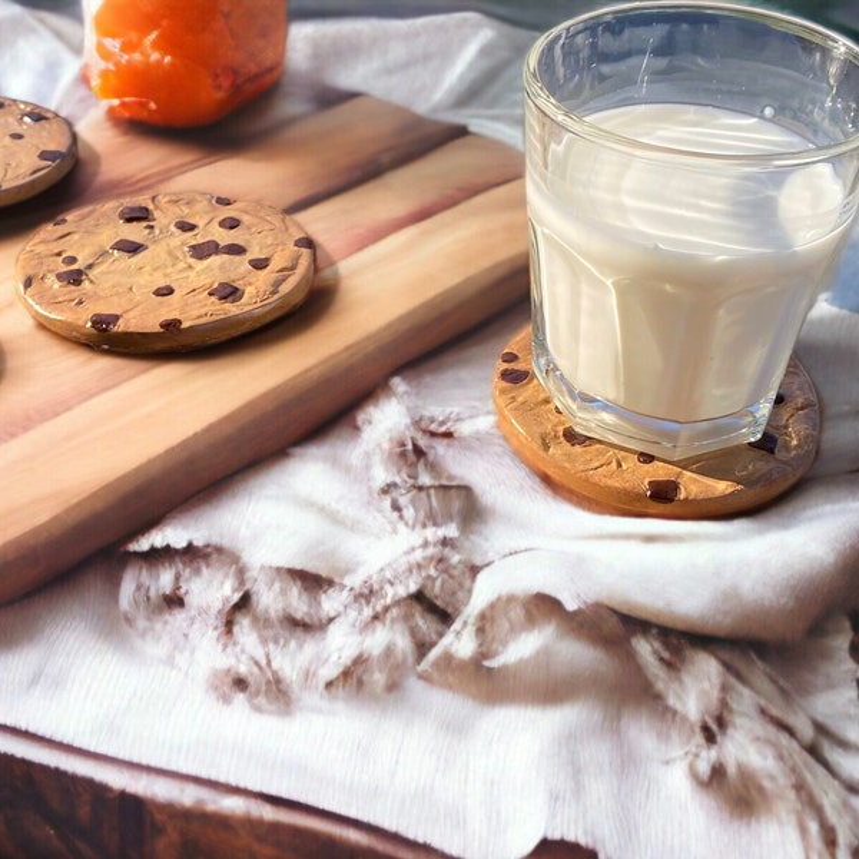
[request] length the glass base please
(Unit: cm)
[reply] 6.9 cm
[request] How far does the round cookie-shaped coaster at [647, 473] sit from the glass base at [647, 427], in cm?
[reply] 1.7 cm
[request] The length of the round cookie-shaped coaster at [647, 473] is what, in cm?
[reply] 9.3 cm
